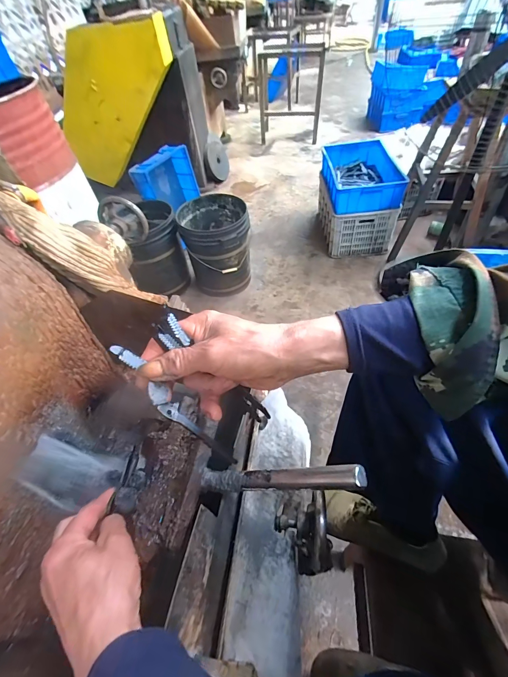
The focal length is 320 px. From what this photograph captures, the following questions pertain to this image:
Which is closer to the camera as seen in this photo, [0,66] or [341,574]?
[341,574]

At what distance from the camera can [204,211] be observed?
1.805 metres

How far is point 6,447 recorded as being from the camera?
352 mm

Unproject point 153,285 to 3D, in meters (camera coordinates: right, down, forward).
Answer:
(-0.553, -0.293, 1.769)

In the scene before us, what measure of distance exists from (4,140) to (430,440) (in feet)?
5.822

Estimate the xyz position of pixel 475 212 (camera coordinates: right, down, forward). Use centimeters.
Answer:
(116.8, -66.5, 169.3)

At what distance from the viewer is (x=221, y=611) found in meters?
0.350

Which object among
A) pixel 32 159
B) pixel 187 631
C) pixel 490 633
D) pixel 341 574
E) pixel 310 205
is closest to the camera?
pixel 187 631

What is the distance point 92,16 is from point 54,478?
278.8cm

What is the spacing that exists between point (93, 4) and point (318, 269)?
207.0cm

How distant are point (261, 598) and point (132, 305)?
0.438 m

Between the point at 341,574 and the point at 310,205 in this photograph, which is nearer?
the point at 341,574

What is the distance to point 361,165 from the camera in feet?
6.725

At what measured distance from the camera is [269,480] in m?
0.314

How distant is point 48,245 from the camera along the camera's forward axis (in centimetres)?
44.6

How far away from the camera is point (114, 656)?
20.0 centimetres

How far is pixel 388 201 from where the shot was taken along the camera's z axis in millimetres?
1725

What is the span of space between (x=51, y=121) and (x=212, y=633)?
6.333 ft

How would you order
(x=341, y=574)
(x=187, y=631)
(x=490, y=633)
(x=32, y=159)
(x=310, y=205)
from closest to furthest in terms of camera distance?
(x=187, y=631) → (x=490, y=633) → (x=341, y=574) → (x=32, y=159) → (x=310, y=205)

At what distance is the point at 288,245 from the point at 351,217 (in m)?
0.504

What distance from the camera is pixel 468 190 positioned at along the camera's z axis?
1.566 m

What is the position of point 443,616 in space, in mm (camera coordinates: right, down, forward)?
(339, 496, 573)

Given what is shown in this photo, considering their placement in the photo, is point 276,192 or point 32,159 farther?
point 276,192
